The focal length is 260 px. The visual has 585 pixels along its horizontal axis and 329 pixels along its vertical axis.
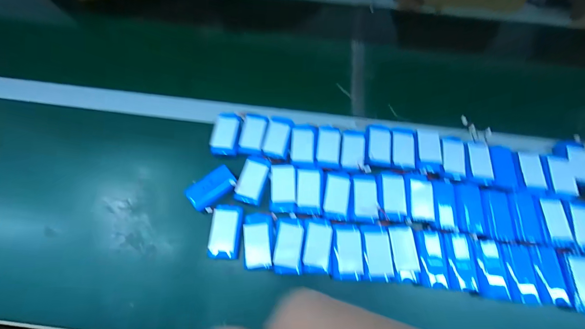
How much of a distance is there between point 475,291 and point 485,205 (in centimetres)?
11.5

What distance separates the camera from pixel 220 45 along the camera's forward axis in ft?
2.031

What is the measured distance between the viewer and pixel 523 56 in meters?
0.686

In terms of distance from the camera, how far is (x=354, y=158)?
1.229 feet

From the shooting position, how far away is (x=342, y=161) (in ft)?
1.249

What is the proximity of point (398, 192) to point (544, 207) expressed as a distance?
7.81 inches

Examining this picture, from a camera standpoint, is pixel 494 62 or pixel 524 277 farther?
pixel 494 62

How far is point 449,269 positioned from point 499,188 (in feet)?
0.448

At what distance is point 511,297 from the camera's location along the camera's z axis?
323 millimetres

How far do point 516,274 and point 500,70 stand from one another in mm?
675

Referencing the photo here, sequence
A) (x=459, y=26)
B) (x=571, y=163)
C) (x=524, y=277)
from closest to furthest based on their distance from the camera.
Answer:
(x=524, y=277)
(x=571, y=163)
(x=459, y=26)

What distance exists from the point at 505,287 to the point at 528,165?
0.178m

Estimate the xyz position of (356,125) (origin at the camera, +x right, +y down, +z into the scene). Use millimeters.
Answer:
(102, -62, 414)

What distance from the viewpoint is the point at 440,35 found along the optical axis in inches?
23.52

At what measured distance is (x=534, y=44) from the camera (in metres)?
0.654

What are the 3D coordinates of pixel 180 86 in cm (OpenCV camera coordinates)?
(-29.7, -20.7, 69.0)

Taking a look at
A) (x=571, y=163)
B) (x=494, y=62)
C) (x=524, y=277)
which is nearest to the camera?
(x=524, y=277)

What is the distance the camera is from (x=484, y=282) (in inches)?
12.99

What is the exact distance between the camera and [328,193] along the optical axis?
35.8 cm

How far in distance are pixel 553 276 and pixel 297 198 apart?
0.340 m

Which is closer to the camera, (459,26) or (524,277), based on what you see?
(524,277)

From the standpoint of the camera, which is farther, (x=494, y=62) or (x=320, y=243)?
(x=494, y=62)

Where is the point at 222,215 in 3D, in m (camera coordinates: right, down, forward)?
(-0.092, 0.067, 0.343)
